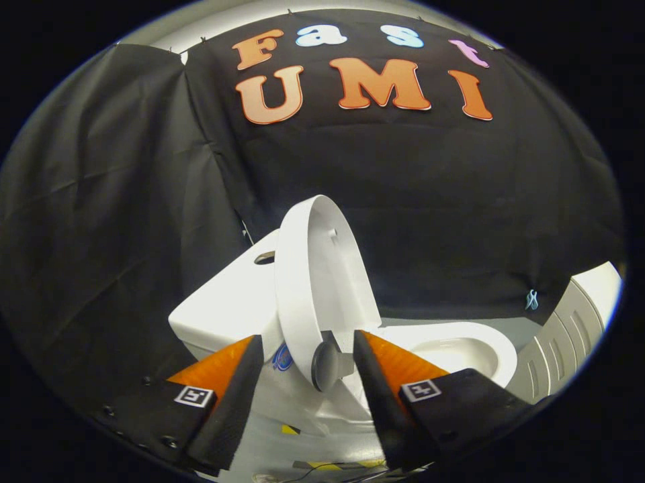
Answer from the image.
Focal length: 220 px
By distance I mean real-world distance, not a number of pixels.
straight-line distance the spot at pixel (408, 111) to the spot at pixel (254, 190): 39.8 inches.
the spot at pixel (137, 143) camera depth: 26.8 inches.
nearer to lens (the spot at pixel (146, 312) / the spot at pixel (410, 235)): The spot at pixel (146, 312).
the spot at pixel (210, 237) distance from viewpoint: 43.3 inches.
